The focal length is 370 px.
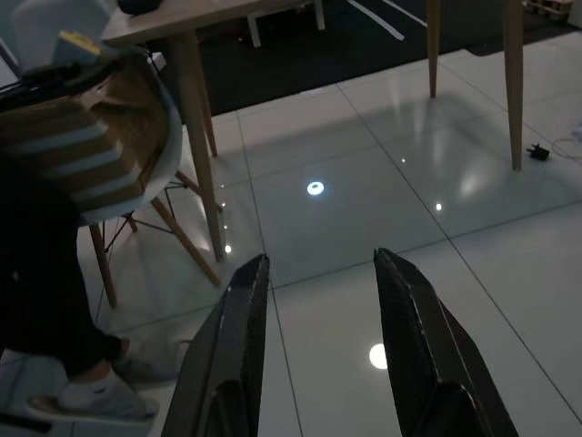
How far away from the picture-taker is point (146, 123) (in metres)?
0.840

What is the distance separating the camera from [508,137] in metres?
1.316

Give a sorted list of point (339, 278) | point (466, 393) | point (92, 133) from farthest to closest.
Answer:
point (339, 278)
point (92, 133)
point (466, 393)

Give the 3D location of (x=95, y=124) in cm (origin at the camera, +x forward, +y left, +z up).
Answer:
(68.0, 36.2, 17.4)

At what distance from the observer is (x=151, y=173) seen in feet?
2.707

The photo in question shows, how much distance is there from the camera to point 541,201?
42.66 inches

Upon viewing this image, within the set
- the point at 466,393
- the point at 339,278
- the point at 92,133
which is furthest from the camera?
the point at 339,278

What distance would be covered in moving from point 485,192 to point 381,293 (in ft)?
3.920

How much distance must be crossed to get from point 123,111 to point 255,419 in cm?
80.5

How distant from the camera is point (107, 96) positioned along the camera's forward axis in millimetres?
732

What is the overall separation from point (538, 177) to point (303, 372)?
93.7 cm

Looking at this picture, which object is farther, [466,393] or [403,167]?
[403,167]

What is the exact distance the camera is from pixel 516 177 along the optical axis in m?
1.168

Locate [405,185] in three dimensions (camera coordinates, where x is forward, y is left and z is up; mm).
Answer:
(1226, -369, 111)

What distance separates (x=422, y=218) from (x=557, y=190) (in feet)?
1.353

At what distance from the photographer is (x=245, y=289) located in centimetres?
8.6

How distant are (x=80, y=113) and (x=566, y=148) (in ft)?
4.624

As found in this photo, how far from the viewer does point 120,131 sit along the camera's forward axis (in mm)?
738

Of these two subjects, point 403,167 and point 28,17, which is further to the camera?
point 403,167

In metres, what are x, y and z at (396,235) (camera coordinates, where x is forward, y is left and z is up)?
(1.082, -0.299, -0.048)

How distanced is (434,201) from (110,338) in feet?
3.179

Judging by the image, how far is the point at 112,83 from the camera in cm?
79.3

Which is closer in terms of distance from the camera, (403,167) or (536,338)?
(536,338)
